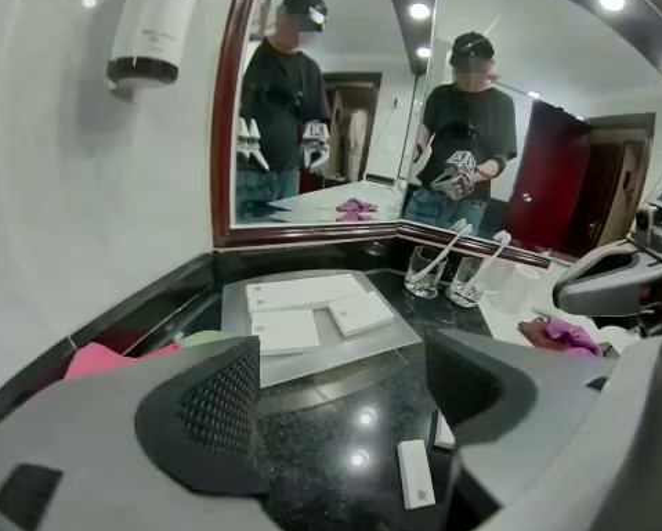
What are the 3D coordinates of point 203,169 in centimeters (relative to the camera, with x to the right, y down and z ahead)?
(-17.7, -12.6, 24.2)

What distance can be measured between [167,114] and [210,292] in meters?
0.28

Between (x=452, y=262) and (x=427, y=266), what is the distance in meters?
0.08

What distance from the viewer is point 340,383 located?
0.867 feet

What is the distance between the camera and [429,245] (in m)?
0.46

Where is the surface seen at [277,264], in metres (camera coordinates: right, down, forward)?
(-0.101, 0.000, 0.390)

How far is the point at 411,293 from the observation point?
1.489 feet

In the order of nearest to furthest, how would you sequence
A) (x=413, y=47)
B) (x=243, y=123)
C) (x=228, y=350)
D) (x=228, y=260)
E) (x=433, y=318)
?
(x=228, y=350)
(x=243, y=123)
(x=228, y=260)
(x=433, y=318)
(x=413, y=47)

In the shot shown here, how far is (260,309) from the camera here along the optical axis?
28.7 cm

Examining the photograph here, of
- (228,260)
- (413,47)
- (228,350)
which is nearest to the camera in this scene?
(228,350)

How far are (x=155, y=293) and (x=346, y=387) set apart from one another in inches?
10.62

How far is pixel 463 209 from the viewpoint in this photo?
1.328ft

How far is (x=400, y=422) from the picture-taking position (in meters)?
0.22

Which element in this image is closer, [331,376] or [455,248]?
[331,376]

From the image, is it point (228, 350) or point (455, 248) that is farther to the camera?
point (455, 248)

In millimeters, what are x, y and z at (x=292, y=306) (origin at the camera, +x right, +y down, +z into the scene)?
(-56, 60, 305)

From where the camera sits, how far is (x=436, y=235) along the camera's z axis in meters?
0.45

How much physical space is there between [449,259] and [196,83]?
1.890 feet

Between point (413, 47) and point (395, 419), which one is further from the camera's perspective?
point (413, 47)

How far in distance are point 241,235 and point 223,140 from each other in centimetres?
14.9

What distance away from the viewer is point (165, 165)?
0.616ft

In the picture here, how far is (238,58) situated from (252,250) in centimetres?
29.6

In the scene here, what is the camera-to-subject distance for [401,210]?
0.45 m
